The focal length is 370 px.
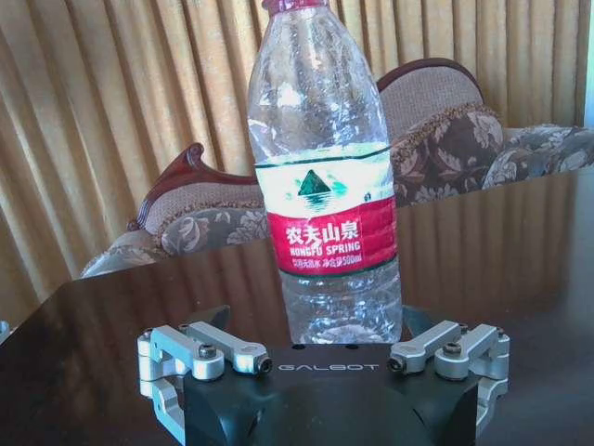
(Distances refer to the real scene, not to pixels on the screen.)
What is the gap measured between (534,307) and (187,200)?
4.585 ft

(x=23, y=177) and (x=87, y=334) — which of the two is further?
(x=23, y=177)

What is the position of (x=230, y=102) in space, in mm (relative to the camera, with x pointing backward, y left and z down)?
(-1987, 370, -684)

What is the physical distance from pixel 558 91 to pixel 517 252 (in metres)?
2.735

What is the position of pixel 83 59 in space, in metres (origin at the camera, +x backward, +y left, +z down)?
(-1.816, 1.076, -0.844)

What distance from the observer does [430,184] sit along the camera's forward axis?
143.1 cm

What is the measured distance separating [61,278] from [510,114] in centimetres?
294.7

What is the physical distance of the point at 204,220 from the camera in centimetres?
132.0

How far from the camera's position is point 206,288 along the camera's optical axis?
1.134 feet

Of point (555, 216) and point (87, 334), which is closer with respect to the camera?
point (87, 334)

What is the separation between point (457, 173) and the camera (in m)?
1.447

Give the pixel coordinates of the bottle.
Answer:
(327, 187)

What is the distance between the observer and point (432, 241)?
0.360 m

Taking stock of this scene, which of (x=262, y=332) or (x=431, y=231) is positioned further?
(x=431, y=231)

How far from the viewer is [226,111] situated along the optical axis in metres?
1.997

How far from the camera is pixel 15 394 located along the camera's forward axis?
24.2 centimetres

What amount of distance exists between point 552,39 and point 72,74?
2.818 meters

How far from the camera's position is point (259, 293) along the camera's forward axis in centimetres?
31.9
